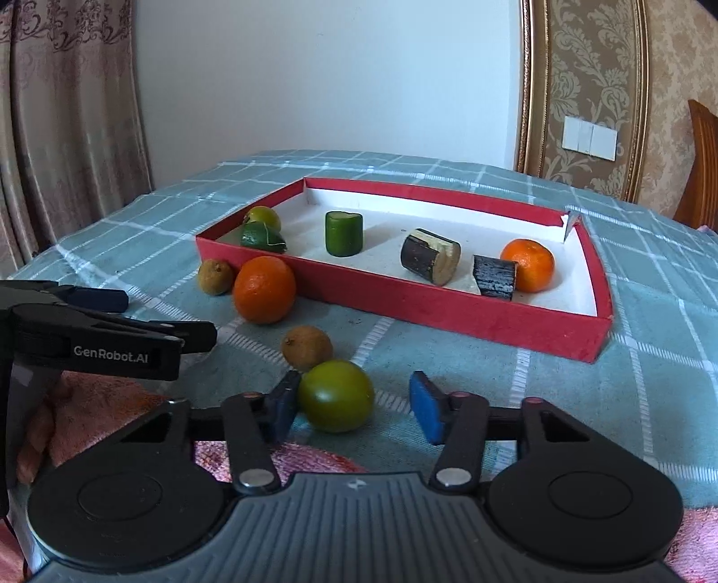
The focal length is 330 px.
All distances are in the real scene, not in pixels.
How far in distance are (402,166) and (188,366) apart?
526mm

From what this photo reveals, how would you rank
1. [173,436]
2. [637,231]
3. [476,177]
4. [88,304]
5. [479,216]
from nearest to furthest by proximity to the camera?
[173,436], [88,304], [479,216], [637,231], [476,177]

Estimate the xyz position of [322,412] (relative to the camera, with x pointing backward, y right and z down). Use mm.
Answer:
(-132, -14, 46)

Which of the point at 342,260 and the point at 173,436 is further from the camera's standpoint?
the point at 342,260

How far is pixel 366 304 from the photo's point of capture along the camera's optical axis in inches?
8.51

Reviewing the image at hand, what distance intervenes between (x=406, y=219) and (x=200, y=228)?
24.0 centimetres

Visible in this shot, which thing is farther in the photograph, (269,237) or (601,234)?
(601,234)

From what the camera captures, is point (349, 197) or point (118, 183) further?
point (118, 183)

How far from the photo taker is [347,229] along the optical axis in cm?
27.4

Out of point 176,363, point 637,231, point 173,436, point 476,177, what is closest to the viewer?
point 173,436

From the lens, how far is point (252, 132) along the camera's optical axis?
36.11 inches

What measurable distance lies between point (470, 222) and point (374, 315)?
18.0cm

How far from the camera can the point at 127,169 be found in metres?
0.928

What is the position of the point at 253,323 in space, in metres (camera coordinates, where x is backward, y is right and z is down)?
(-0.215, -0.068, 0.016)

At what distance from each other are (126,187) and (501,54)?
126.9 cm

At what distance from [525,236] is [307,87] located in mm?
802

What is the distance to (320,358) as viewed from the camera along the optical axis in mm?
171

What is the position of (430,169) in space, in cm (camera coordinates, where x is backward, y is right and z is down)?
(-56.0, 13.3, -23.2)

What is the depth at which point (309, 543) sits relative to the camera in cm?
4.0

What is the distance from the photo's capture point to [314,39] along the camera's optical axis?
28.56 inches

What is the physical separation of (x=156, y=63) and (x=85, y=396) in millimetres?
1212

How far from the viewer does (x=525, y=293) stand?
0.769 feet

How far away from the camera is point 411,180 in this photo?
494mm
